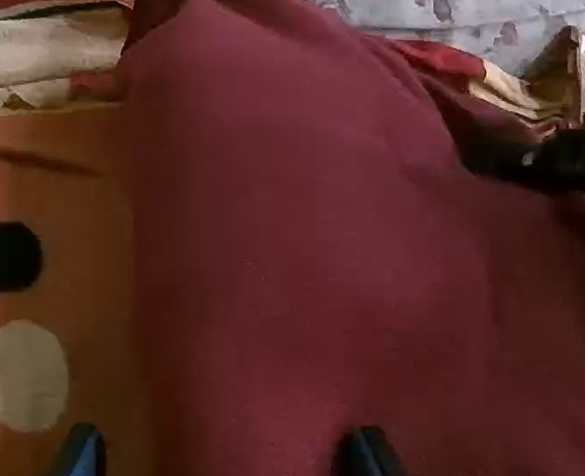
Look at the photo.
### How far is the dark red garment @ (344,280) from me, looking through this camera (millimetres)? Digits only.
129

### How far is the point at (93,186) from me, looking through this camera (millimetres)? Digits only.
206

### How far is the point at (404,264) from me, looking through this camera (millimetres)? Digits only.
141

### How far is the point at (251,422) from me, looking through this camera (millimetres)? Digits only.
104

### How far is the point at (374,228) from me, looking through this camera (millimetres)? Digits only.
143

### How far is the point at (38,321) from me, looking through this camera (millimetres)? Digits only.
156

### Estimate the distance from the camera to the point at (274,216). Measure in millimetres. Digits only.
131

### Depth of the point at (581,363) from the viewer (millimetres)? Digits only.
142

